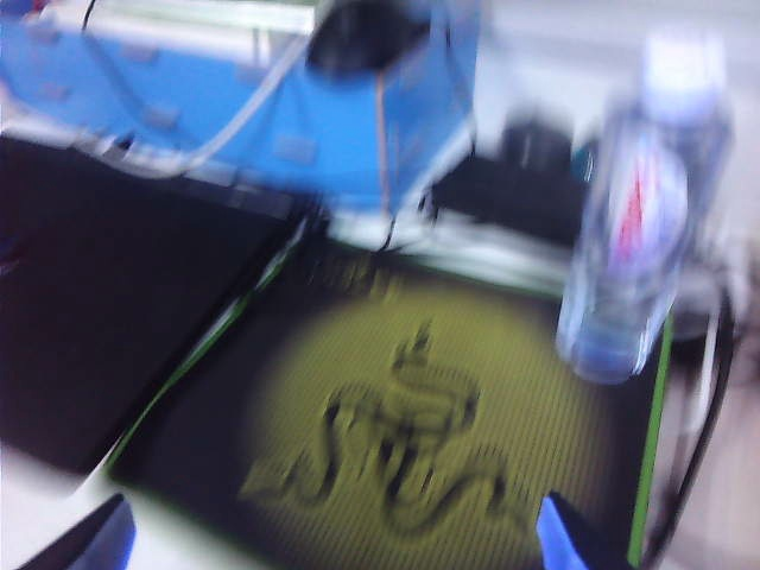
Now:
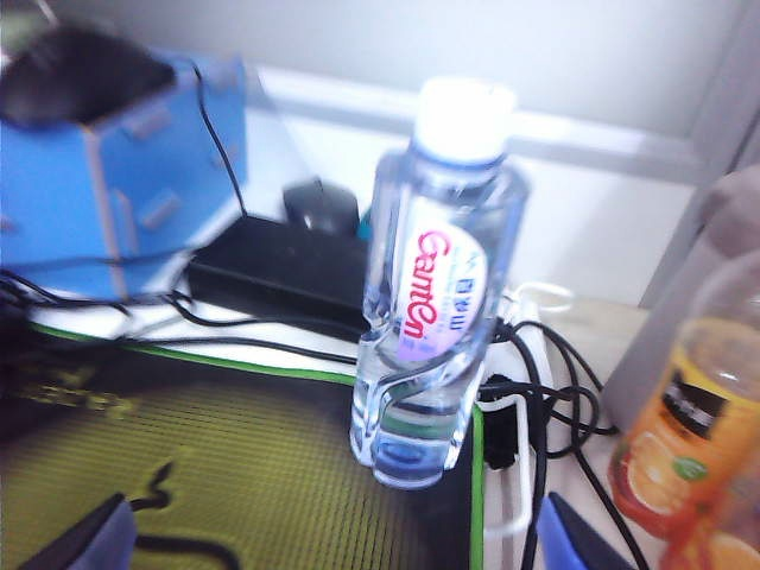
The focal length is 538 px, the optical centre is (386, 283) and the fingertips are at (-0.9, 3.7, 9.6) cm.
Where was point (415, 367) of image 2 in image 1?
[617, 289]
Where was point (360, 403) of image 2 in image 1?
[567, 315]
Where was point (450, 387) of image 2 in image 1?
[644, 307]
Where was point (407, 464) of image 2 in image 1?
[601, 366]
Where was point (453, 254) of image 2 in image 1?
[662, 197]
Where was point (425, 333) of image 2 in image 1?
[631, 261]
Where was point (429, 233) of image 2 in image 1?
[642, 178]
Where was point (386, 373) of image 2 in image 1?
[592, 290]
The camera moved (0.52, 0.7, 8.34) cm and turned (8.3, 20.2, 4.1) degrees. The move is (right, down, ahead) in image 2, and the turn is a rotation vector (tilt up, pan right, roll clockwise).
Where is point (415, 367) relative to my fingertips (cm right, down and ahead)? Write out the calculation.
Match in image 1: (617, 289)
Lens distortion: small
With the camera's turn undone = (617, 289) rotated by (-8.3, -20.2, -4.1) degrees = (418, 356)
Disparity in y = 356 - 367 = -11 px
Pixels from centre = 356 - 283 = 73 px
Depth = (focal length * move down - pixels from centre * move ahead) / disparity = (538 * 0.7 - 73 * 8.34) / (-11) = (376.6 - 608.82) / (-11) = -232.22 / (-11) = 21.1 cm
Right of the camera = (x - centre x) * depth / focal length = (415 - 386) * 21.1 / 538 = 1.1 cm
Down from the camera = (y - centre y) * depth / focal length = (367 - 283) * 21.1 / 538 = 3.3 cm
From the fingertips = (right, down, depth) - fingertips = (1.1, 3.3, 21.1) - (-0.9, 3.7, 9.6) = (2.0, -0.4, 11.5) cm
Is that point where the fingertips would close? no
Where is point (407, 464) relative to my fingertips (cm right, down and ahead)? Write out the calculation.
Match in image 1: (601, 366)
Lens distortion: small
With the camera's turn undone = (601, 366) rotated by (-8.3, -20.2, -4.1) degrees = (412, 431)
Disparity in y = 431 - 464 = -33 px
Pixels from centre = 431 - 283 = 148 px
Depth = (focal length * move down - pixels from centre * move ahead) / disparity = (538 * 0.7 - 148 * 8.34) / (-33) = (376.6 - 1234.32) / (-33) = -857.72 / (-33) = 26.0 cm
Right of the camera = (x - centre x) * depth / focal length = (407 - 386) * 26.0 / 538 = 1.0 cm
Down from the camera = (y - centre y) * depth / focal length = (464 - 283) * 26.0 / 538 = 8.7 cm
From the fingertips = (right, down, depth) - fingertips = (1.0, 8.7, 26.0) - (-0.9, 3.7, 9.6) = (1.9, 5.0, 16.4) cm
Is that point where the fingertips would close? no
